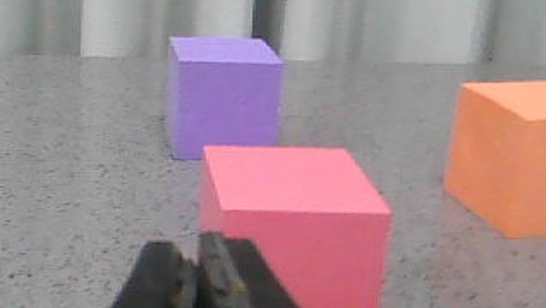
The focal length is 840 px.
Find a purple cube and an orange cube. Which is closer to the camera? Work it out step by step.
Purple cube: pixel (224, 78), depth ~ 48.2 cm
Orange cube: pixel (538, 147), depth ~ 40.8 cm
Depths: 40.8 < 48.2
Closer: orange cube
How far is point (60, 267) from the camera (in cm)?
36.5
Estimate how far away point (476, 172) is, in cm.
44.5
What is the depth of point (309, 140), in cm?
54.1
